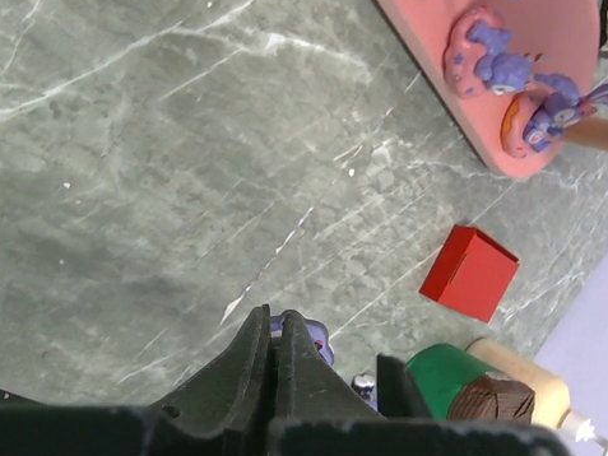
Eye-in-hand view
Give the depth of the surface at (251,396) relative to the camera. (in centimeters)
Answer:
About 8.2 cm
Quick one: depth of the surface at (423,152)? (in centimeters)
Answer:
About 44.3 cm
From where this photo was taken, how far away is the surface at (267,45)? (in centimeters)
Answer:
About 31.4 cm
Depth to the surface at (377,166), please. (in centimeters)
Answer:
About 41.3 cm
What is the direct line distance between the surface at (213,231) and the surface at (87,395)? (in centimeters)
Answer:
About 13.5 cm
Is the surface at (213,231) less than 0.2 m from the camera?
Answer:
No
